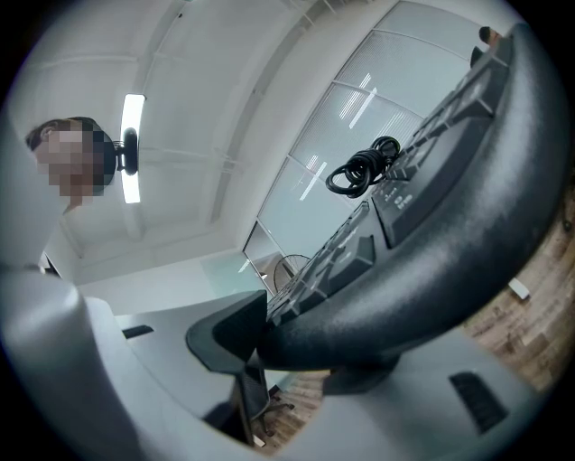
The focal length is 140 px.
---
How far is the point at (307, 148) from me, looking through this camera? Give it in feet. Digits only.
4.6
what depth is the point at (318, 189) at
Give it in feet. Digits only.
4.6
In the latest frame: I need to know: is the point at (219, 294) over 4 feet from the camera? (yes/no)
yes
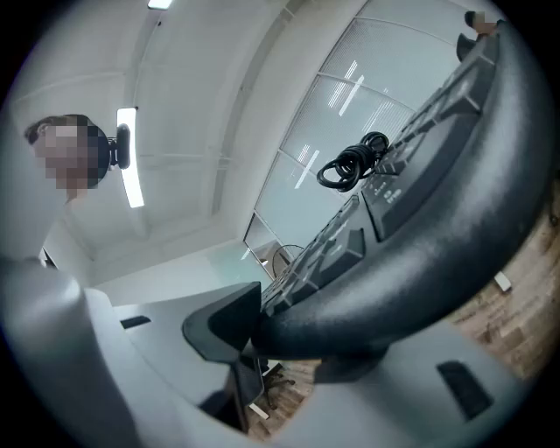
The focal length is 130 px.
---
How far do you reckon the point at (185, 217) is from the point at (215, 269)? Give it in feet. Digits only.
4.5
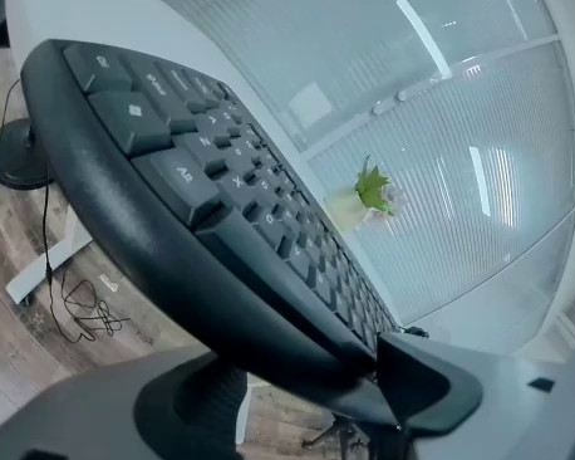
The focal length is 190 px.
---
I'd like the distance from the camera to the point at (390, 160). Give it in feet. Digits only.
1.9
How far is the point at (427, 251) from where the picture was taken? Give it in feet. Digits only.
2.3
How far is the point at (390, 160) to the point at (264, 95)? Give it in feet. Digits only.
1.5
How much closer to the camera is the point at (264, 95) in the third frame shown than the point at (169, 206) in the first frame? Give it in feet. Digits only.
4.8
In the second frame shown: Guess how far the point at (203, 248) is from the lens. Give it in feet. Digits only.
7.2
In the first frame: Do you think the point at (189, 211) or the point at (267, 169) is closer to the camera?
point at (267, 169)
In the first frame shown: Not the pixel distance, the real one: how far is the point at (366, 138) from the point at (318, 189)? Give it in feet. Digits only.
2.3
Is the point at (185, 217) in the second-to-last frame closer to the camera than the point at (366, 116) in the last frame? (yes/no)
no
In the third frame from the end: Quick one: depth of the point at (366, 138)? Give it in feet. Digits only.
3.2
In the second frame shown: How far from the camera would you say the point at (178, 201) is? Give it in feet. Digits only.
6.9
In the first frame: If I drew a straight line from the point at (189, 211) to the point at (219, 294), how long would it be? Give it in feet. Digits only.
5.4
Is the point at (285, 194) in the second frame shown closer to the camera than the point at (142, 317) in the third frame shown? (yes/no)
no
